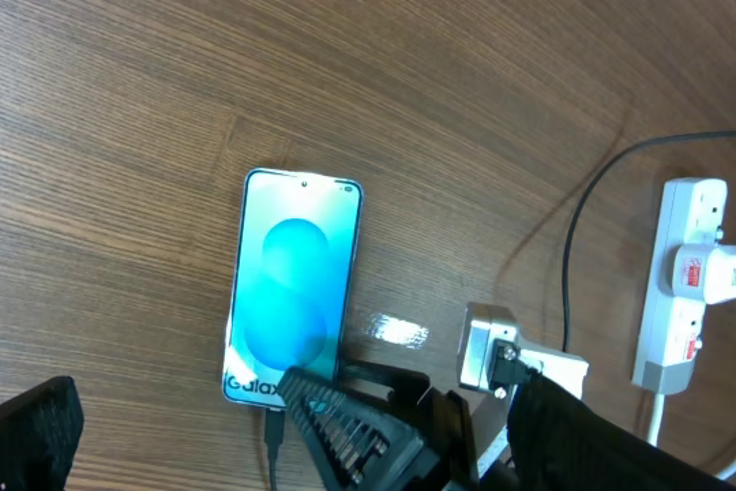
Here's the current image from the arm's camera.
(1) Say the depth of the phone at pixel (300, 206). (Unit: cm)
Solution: 26.2 centimetres
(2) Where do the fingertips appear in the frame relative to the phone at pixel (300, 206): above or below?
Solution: below
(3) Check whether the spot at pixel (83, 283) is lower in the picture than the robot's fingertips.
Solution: no
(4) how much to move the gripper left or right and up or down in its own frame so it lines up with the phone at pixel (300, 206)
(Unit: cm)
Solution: 0.1 centimetres to the left; 2.2 centimetres down
